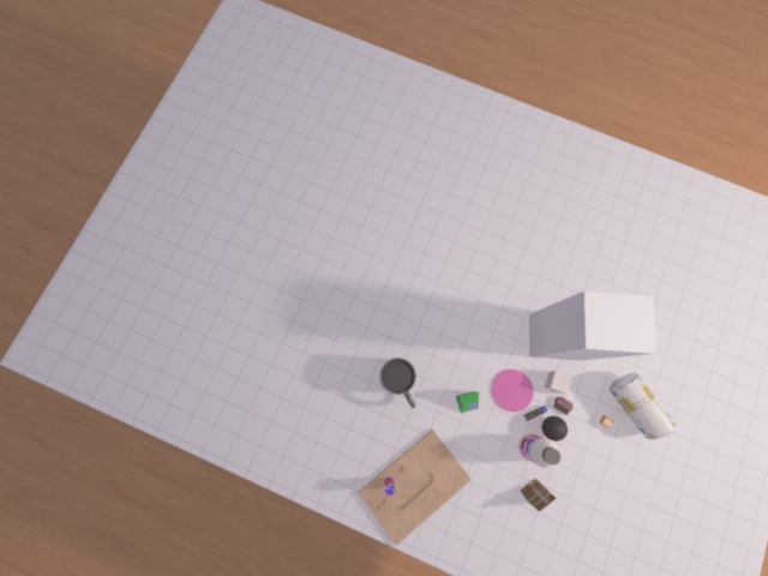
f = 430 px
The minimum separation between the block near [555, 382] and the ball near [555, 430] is 49 millimetres.
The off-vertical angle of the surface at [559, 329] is 0°.
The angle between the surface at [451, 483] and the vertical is 90°.
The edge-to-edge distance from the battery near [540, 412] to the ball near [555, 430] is 10 millimetres.
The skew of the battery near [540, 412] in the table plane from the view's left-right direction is 23°.
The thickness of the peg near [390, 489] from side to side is 21 millimetres.
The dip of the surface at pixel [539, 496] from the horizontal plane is 64°.
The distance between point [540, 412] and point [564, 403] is 55 millimetres.
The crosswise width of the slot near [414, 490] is 25 millimetres.
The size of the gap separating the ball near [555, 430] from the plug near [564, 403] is 17 millimetres.
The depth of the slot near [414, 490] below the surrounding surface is 5 millimetres.
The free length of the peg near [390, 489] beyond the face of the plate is 60 millimetres.
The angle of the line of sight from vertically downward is 12°.
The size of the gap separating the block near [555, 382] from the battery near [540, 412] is 36 millimetres.
